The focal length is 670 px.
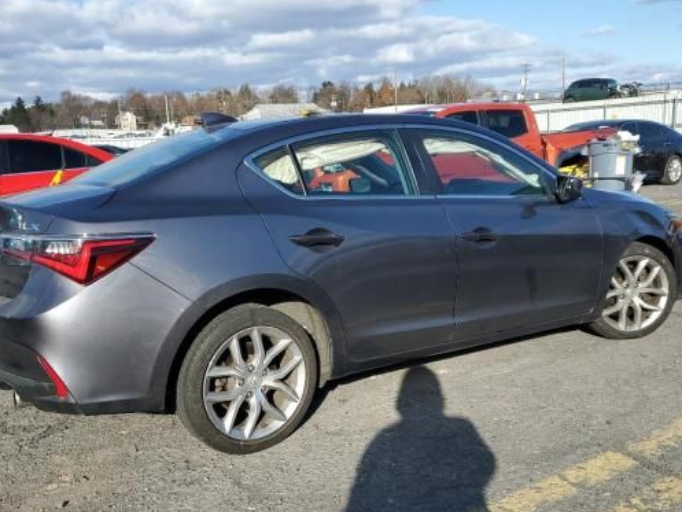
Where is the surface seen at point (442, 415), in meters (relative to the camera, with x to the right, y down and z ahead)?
(0.55, 0.87, 3.67)

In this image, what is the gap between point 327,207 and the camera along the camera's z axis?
3482mm

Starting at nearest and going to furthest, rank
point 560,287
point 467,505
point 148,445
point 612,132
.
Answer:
1. point 467,505
2. point 148,445
3. point 560,287
4. point 612,132

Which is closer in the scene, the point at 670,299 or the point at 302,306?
the point at 302,306

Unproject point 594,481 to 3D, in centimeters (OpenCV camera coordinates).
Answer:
(112, 99, 299)

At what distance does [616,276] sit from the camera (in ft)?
15.5

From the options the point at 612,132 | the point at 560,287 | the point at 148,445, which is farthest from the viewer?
the point at 612,132

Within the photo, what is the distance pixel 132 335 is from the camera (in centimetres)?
292

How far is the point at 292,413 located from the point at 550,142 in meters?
10.5

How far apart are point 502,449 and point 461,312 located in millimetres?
870

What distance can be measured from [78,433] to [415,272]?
6.60 feet

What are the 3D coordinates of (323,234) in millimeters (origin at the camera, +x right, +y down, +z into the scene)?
(-91, -110, 3393)

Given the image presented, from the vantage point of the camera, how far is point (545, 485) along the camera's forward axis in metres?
2.96

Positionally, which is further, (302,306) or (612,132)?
(612,132)

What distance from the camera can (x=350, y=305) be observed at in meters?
3.48

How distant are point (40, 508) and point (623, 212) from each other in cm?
396

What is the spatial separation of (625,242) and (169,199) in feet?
10.2

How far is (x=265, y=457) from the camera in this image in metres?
3.26

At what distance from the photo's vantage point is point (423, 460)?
3.19m

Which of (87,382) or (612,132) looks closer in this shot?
(87,382)

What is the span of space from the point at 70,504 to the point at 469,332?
2.32 metres

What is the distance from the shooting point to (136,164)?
3621 mm

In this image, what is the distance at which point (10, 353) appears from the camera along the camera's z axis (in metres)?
2.98
